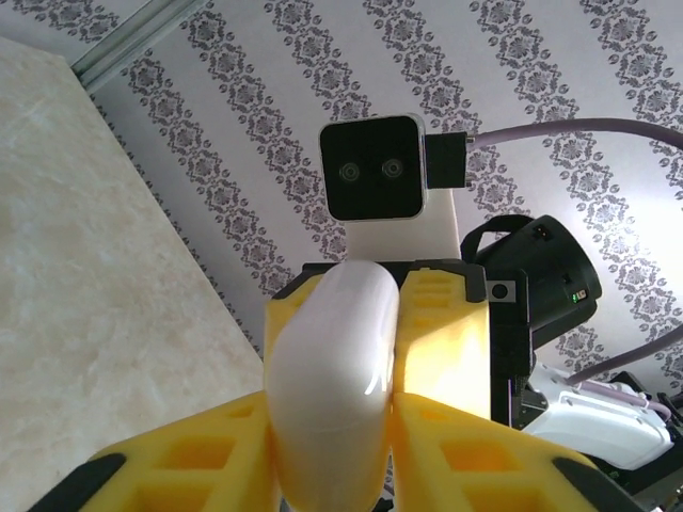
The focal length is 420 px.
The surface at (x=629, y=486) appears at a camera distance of 377 millimeters.
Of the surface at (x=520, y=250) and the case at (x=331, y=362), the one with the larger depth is the surface at (x=520, y=250).
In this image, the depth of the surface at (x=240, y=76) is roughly 700 millimeters.
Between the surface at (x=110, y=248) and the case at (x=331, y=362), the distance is 526 millimeters.
